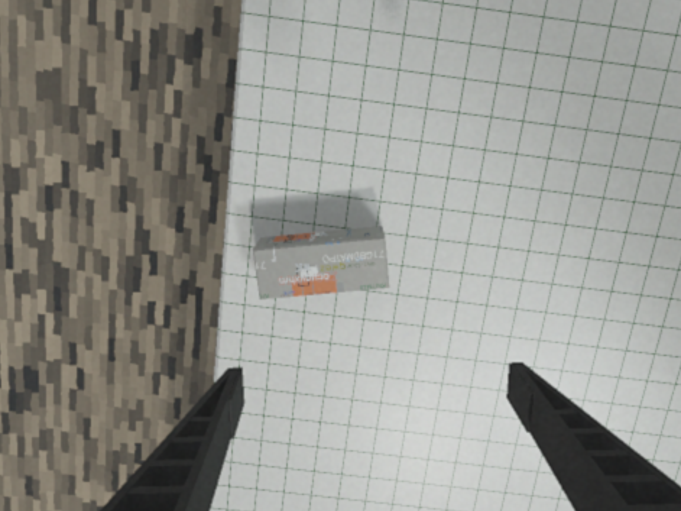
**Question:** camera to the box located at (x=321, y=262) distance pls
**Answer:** 256 mm

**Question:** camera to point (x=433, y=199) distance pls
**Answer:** 274 mm

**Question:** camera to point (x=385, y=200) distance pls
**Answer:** 275 mm

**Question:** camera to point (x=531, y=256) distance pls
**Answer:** 281 mm

